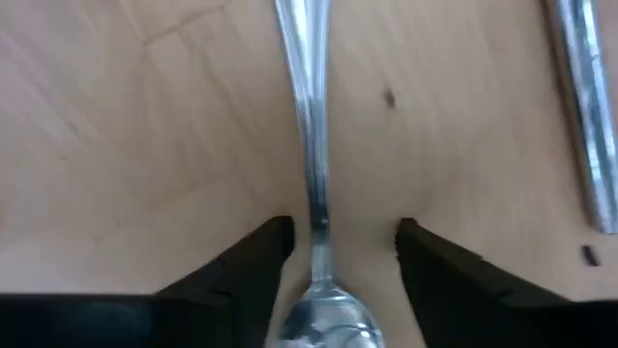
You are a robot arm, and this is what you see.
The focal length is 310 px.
<question>What vertical offset, in the gripper frame, lies between the knife @ x=584, y=116 and the gripper's approach axis?</question>
<answer>up 4 cm</answer>
<question>I need to center on the knife @ x=584, y=116. Shift left or right?</question>
<answer>right</answer>
<question>In this picture, how far from the camera is the knife @ x=584, y=116?</question>
<answer>9 cm</answer>
